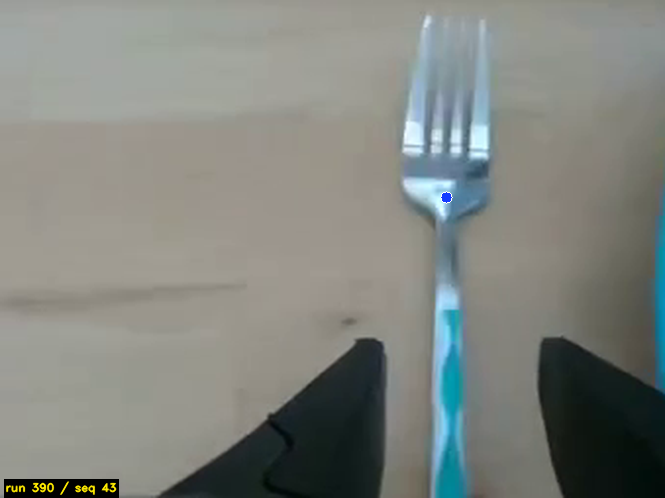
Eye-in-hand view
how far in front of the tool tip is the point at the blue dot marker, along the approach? 0.068 metres.
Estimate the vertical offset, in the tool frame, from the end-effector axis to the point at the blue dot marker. Up by 0.014 metres.
